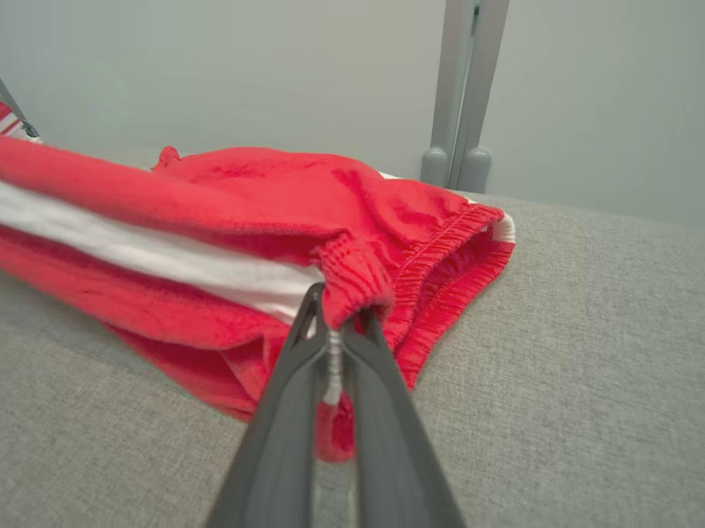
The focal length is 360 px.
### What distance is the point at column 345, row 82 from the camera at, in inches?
The point at column 345, row 82 sits about 20.6 inches away.

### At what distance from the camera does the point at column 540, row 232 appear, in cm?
Estimated at 22.7 centimeters.

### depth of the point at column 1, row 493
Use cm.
It's about 12.0 centimeters away.

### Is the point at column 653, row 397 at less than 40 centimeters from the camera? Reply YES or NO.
YES

